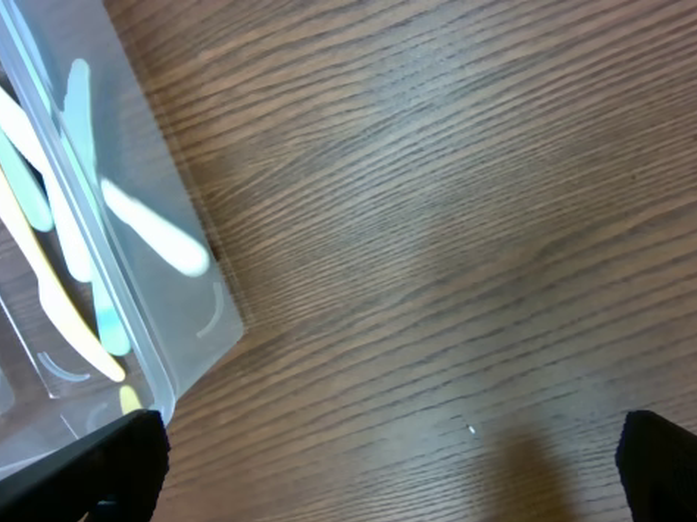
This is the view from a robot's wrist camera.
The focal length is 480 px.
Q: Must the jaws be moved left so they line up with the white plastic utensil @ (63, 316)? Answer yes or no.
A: yes
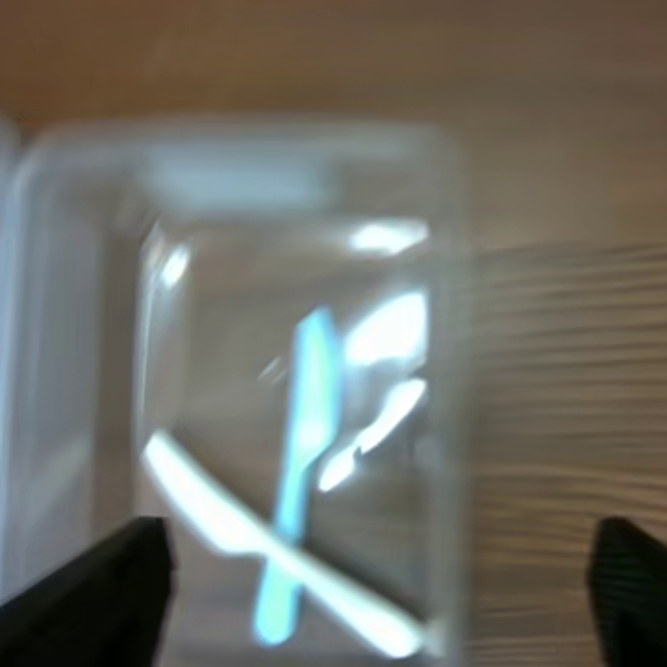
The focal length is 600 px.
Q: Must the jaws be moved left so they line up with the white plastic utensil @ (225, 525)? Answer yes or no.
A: yes
